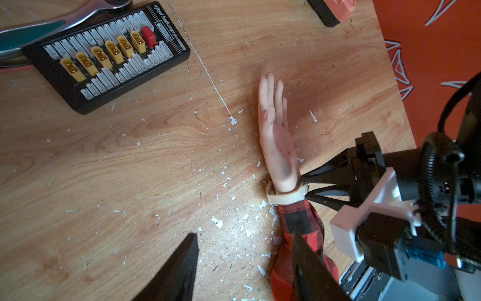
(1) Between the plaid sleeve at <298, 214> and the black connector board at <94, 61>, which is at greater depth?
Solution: the plaid sleeve
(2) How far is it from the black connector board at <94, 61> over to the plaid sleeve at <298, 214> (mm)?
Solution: 312mm
